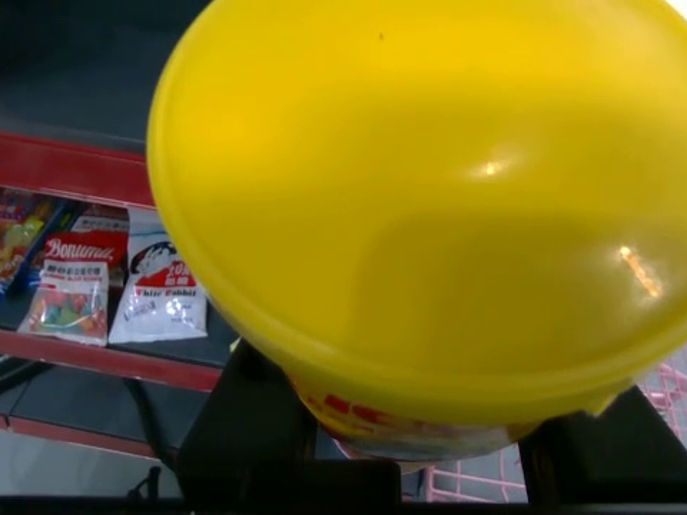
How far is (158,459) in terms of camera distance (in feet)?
3.448

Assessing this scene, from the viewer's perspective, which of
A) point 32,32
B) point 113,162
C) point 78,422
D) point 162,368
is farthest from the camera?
point 78,422

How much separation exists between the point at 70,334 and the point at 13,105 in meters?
0.444

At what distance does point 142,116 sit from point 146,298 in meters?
0.421

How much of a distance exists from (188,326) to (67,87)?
408 mm

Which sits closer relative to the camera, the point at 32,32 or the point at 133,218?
the point at 32,32

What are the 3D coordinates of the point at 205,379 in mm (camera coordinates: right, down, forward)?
(-198, 177, 694)

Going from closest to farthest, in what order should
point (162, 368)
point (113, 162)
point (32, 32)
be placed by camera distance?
1. point (113, 162)
2. point (32, 32)
3. point (162, 368)

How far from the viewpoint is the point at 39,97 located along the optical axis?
0.357 meters

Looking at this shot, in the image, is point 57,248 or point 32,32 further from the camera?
point 57,248

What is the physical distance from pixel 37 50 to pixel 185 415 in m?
0.839

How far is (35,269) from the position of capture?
752 mm

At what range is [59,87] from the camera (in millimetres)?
364

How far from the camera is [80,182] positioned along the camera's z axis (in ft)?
1.116

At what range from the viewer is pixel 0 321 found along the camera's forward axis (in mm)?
718

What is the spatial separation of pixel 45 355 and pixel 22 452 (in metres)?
0.525

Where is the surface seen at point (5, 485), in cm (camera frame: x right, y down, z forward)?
(-72.6, 49.2, 106.0)

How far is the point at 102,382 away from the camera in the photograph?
108.4 cm

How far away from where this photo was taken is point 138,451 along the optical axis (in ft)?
3.396

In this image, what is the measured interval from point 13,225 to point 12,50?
476 millimetres

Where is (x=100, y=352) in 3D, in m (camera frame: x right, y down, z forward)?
(-0.350, 0.138, 0.703)

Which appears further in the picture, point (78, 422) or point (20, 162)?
point (78, 422)

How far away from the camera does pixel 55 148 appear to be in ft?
1.084
